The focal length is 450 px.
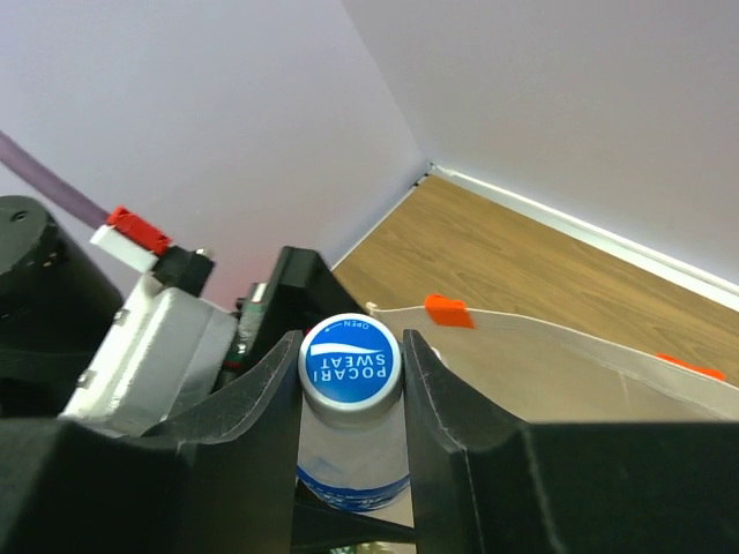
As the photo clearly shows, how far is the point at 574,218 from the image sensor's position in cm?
69.3

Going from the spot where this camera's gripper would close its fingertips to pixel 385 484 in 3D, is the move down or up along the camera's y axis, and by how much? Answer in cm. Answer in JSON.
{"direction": "down", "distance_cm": 4.8}

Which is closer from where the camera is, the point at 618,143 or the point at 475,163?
the point at 618,143

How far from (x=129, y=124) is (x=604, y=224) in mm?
699

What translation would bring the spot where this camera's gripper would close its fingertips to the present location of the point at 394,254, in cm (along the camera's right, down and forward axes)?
(4.6, -6.6, 69.0)

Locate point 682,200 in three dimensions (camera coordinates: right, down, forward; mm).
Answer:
(349, -89, 504)

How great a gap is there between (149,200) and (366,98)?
0.42 metres

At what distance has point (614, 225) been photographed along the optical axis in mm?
632

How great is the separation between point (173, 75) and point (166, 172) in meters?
0.14

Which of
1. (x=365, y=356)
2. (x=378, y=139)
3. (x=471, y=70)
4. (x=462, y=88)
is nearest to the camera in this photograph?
(x=365, y=356)

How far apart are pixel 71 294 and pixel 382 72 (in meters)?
0.76

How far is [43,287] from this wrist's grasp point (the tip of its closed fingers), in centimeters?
12.5

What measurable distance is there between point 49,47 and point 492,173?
0.67m

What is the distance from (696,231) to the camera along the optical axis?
1.712ft

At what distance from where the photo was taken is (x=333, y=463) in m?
0.14

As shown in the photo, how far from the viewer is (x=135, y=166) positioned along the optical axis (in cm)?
67.6

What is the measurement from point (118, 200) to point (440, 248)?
520mm

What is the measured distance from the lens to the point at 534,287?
25.90 inches

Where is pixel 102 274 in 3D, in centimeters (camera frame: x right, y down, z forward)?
(-12.3, -0.2, 20.5)

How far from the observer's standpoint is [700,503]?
1.17 inches

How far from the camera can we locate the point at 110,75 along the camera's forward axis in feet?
2.00

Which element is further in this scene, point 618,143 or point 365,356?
point 618,143

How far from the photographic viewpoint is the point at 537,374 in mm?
432

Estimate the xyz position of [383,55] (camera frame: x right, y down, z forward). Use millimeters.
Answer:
(19, -384, 774)

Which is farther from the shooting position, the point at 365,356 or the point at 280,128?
the point at 280,128

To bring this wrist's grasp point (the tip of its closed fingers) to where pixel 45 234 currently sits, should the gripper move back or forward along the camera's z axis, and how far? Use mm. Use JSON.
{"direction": "forward", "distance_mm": 27}

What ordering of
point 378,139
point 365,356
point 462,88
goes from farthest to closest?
1. point 378,139
2. point 462,88
3. point 365,356
